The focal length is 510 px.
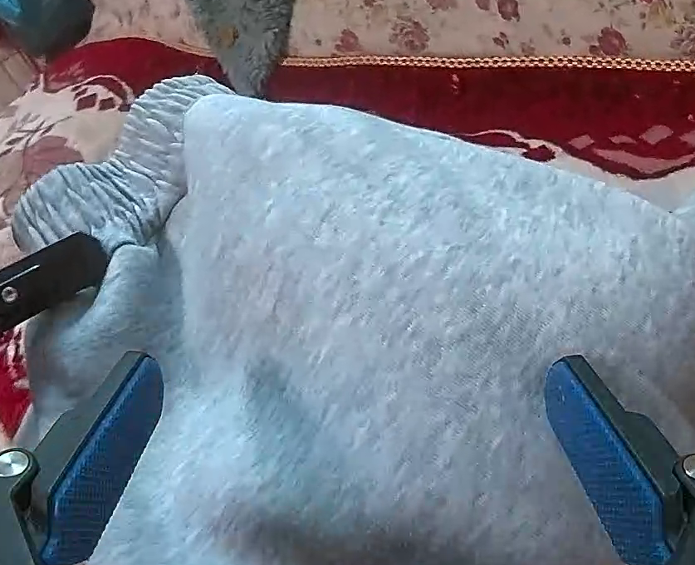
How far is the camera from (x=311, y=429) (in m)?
0.142

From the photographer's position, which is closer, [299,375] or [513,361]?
[513,361]

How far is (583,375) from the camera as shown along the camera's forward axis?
0.104 meters

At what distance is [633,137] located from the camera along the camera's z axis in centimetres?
31.3

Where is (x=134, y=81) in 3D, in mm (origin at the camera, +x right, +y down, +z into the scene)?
(-297, -269, 620)

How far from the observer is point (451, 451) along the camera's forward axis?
0.410ft

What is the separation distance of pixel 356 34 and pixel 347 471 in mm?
449

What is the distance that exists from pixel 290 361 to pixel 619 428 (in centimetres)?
9.6

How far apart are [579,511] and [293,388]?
8.7 centimetres

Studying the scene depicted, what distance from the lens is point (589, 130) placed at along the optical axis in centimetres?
33.6

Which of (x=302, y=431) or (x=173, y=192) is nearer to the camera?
(x=302, y=431)

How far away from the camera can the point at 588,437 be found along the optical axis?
0.093 metres

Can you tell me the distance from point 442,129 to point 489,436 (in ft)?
1.117

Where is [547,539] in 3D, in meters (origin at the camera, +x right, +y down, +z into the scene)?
(0.049, 0.066, 0.110)

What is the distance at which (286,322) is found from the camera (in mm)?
156

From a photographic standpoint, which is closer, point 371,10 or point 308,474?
point 308,474

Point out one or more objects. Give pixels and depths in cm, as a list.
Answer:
- pants (401, 307): 14.1 cm

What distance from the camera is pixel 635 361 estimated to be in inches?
4.64
